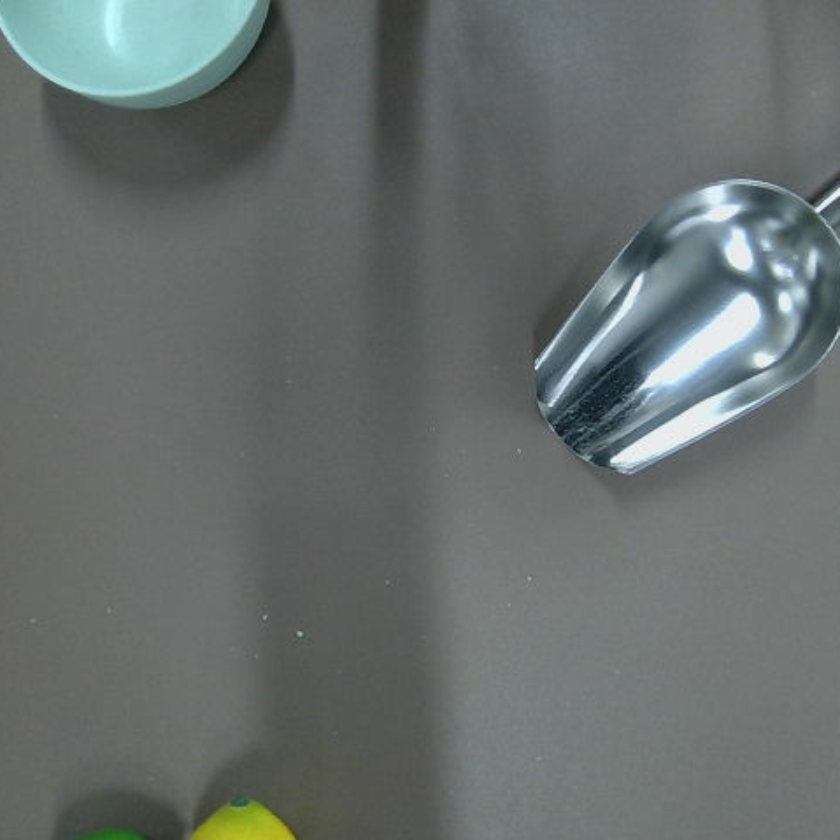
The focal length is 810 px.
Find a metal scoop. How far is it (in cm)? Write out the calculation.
Pixel: (718, 307)
Endpoints: (740, 180), (832, 344)
Apparent size = √((832 - 740)² + (344 - 180)²) = 188 px
Real size ≈ 8.2 cm
Distance from the camera = focal length · real size / apparent size = 810 · 8.2 / 188 = 35.3 cm
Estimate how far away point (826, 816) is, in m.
0.39
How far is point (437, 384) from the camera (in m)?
0.41
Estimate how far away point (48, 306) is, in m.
0.43
